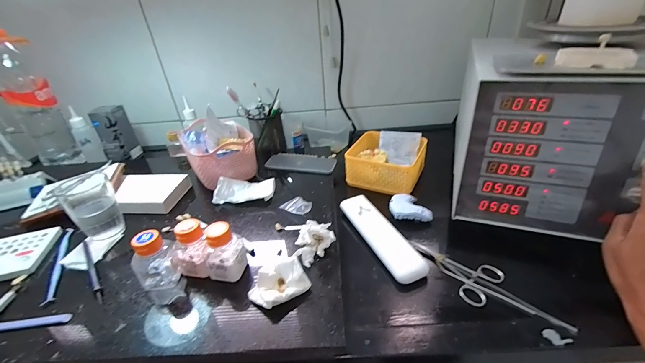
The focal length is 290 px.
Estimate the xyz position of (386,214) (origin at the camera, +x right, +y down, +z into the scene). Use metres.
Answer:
(0.106, 0.054, 0.481)

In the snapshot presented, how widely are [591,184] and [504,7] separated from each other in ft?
1.661

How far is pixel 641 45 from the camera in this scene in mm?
407

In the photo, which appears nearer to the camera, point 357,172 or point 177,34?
point 357,172

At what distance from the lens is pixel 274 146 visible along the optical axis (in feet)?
2.330

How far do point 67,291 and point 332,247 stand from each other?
35.1cm

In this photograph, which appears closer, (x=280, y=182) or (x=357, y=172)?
(x=357, y=172)

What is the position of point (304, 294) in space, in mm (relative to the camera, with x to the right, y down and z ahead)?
(-22, 134, 347)

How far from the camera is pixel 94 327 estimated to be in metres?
0.334

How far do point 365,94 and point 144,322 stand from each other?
66.9cm

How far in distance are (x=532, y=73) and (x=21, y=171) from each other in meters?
0.901

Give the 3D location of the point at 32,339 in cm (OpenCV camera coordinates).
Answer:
(-32.3, 17.6, 32.6)

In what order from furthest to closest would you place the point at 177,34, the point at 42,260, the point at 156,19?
the point at 177,34 → the point at 156,19 → the point at 42,260

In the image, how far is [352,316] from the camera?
338 millimetres

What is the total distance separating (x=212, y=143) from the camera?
1.806ft

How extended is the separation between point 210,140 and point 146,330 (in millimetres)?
330

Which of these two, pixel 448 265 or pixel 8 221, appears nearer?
pixel 448 265

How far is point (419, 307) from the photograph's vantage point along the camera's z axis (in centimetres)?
35.1

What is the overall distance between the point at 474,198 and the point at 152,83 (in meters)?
0.778

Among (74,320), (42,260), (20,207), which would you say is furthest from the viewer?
(20,207)

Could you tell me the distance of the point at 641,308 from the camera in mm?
287

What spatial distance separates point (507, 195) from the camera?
0.396 metres

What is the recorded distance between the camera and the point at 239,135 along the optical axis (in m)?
0.620
